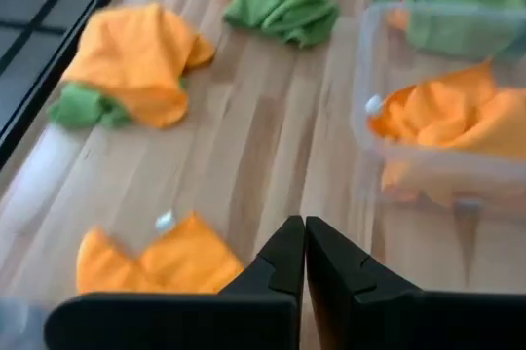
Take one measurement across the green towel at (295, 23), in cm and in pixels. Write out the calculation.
Actual size ≈ 17.2 cm
Edge pixels: (230, 23), (334, 23)
Size in the image = 334 - 230 = 104 px
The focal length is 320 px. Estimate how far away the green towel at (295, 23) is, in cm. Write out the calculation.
Depth = focal length * actual size / size in the image = 320 * 17.2 / 104 = 52.9 cm
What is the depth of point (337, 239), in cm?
8.5
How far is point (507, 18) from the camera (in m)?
0.313
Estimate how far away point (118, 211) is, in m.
0.393
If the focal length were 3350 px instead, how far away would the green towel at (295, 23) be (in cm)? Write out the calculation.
Depth = focal length * actual size / size in the image = 3350 * 17.2 / 104 = 554.0 cm
